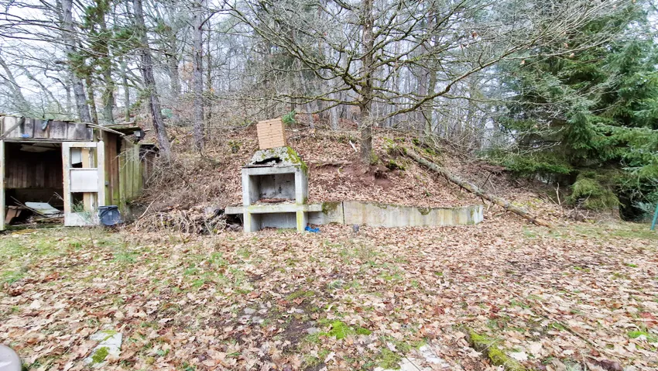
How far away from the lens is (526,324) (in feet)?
9.19

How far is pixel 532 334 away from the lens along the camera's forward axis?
8.55 feet

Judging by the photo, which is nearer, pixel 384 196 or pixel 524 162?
pixel 384 196

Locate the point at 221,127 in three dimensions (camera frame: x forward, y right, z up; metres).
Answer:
(9.49, -3.50, 1.88)

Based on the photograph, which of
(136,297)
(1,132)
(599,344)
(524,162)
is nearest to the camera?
(599,344)

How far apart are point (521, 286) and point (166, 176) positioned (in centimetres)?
1025

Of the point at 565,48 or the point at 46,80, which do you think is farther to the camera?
the point at 46,80

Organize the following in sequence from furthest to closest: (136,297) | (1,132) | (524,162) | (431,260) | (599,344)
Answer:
1. (524,162)
2. (1,132)
3. (431,260)
4. (136,297)
5. (599,344)

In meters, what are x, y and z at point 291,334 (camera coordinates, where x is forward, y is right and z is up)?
(2.82, -0.36, -1.43)

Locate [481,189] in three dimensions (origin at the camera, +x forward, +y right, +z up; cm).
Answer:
(1031, 536, -14)

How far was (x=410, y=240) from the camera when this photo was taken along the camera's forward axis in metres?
6.39

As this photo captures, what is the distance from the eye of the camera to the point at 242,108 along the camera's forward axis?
816cm

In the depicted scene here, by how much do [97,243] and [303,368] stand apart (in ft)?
17.4

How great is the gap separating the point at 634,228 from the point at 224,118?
39.8 ft

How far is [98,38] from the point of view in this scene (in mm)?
3148

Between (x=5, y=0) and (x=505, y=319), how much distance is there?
5859mm

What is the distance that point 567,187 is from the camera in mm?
11109

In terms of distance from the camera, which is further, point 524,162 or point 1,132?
point 524,162

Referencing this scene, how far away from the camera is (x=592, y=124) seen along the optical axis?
9.46 meters

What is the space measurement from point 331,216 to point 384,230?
1388 mm

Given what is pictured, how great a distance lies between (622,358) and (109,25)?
919cm

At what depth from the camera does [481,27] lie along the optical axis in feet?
22.4

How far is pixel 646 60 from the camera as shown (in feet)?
29.6
